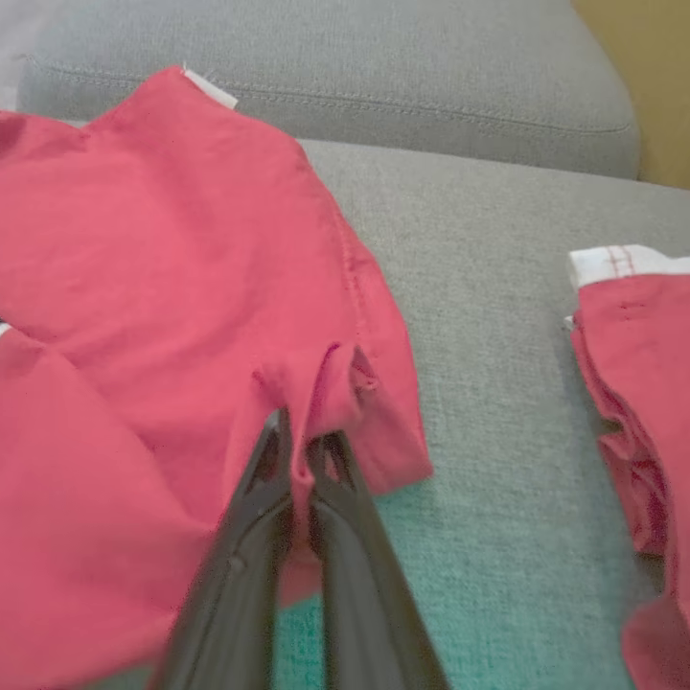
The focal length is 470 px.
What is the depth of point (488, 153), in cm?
38.0
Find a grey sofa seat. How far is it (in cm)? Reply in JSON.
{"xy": [467, 78], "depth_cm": 37.1}
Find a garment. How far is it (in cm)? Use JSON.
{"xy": [14, 303], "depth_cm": 16.0}
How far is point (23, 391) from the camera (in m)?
0.129
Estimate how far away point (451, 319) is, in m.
0.183
